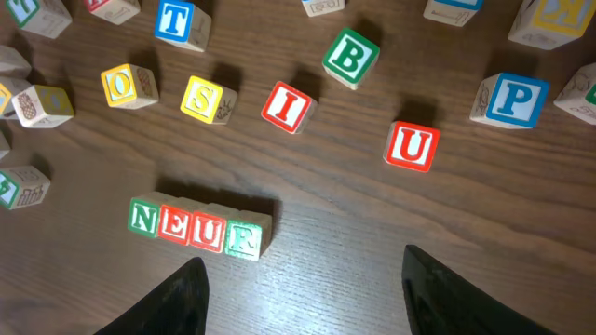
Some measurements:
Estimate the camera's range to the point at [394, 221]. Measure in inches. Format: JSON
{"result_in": 9.6}
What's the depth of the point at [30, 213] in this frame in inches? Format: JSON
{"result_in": 12.8}
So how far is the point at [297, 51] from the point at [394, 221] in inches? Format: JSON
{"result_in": 6.3}
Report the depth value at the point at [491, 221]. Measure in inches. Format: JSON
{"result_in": 9.0}
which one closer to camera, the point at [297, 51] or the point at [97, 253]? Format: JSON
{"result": "point at [297, 51]"}
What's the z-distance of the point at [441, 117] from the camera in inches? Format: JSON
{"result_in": 9.0}
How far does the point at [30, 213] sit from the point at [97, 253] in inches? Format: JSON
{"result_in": 3.6}
